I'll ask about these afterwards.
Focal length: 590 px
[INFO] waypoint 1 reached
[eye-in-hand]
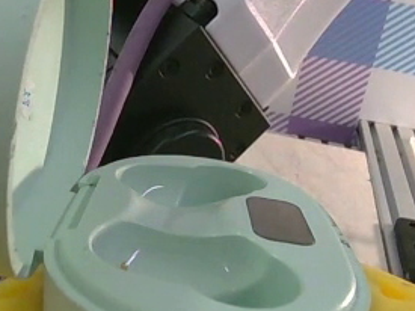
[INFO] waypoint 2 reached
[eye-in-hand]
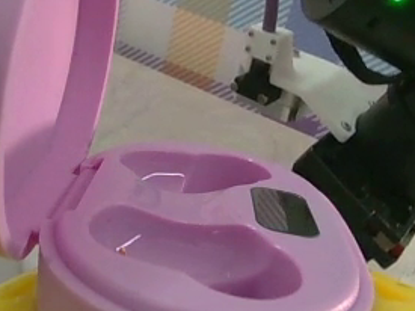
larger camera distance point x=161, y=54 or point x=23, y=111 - point x=161, y=54
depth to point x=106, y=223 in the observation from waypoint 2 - 7 cm
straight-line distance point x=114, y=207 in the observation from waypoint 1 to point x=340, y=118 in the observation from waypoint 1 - 73 cm
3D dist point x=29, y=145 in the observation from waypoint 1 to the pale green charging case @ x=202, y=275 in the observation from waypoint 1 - 3 cm
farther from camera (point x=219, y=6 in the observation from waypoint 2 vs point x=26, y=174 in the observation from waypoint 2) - point x=219, y=6 in the observation from waypoint 2
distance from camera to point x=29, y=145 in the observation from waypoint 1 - 9 cm
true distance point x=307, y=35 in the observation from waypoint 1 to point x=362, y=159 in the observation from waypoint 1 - 51 cm
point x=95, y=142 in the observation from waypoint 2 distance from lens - 64 cm
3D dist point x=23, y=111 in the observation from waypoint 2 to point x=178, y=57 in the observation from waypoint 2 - 85 cm
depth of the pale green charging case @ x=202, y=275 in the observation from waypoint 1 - 8 cm
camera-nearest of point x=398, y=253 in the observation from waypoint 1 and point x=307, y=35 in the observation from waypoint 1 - point x=307, y=35 in the observation from waypoint 1
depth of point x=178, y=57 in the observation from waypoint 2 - 92 cm
